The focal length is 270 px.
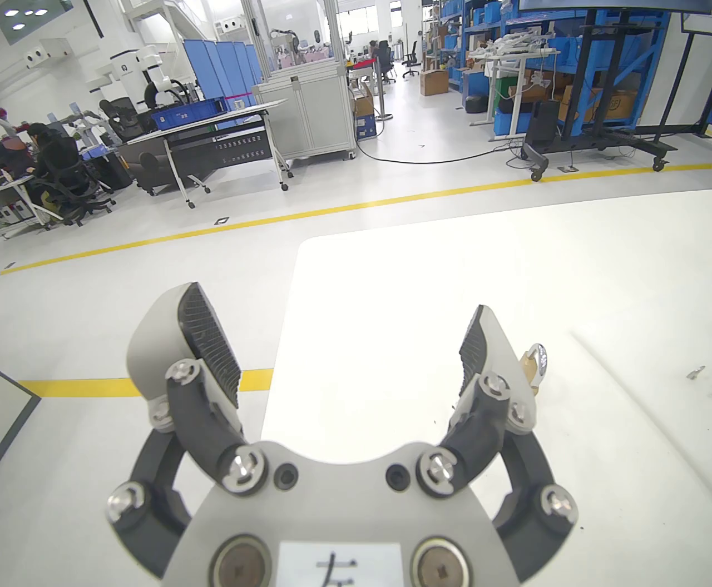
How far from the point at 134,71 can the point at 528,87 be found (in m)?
4.273

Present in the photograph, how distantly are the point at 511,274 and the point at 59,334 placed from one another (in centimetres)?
251.8

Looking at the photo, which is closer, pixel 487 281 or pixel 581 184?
pixel 487 281

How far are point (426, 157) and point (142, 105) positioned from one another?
11.067 ft

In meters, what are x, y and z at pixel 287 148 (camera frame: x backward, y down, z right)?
(-3.153, -1.744, -0.705)

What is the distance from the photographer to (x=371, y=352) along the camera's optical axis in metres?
0.334

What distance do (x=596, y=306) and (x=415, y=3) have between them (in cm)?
855.2

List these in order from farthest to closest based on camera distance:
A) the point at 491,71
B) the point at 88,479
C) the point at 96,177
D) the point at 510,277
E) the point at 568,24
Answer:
the point at 96,177 → the point at 491,71 → the point at 568,24 → the point at 88,479 → the point at 510,277

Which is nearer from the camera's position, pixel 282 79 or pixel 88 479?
pixel 88 479

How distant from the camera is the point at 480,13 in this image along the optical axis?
399.8cm

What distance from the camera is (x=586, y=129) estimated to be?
2095mm

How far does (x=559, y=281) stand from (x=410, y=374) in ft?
0.824

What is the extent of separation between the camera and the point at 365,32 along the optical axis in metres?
5.731

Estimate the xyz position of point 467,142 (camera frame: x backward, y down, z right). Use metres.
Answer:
(-2.937, -1.710, 1.371)

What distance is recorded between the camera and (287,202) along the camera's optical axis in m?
2.487

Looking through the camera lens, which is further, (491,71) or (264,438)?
(491,71)

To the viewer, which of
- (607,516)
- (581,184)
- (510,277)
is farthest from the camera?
(581,184)

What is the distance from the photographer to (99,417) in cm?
113.6

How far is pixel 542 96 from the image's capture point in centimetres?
246.6

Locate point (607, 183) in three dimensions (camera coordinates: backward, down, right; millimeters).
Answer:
(-1788, -792, 1894)

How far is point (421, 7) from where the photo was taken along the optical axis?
18.470ft

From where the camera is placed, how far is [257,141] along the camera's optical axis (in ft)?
8.584

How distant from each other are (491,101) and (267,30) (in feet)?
9.017
